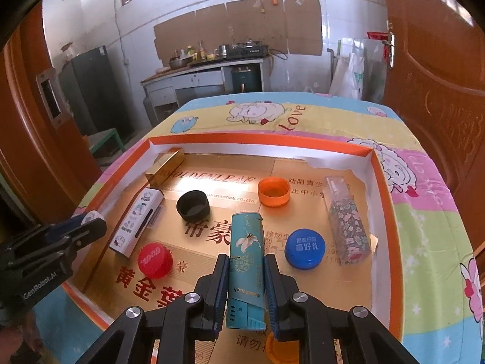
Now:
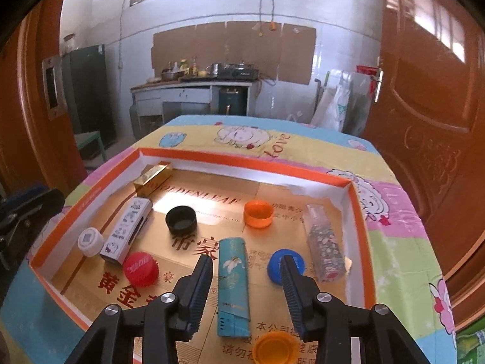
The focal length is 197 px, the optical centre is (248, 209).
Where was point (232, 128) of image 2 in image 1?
[245, 105]
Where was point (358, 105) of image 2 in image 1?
[374, 72]
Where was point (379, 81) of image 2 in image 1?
[392, 45]
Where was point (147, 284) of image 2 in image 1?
[162, 275]
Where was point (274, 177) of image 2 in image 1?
[290, 150]
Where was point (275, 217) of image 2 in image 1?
[293, 194]
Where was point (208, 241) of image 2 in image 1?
[221, 225]
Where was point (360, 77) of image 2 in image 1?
[372, 44]
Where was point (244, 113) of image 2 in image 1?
[259, 90]
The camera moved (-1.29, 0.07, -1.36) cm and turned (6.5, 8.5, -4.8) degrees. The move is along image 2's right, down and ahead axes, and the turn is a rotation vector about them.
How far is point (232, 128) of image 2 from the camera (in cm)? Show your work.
Match in image 1: (245, 105)
Lens distortion: too large to triangulate
Depth ≈ 39.5 cm
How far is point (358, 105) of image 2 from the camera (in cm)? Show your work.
Match in image 1: (374, 72)
Lens distortion: too large to triangulate
Depth ≈ 125.6 cm
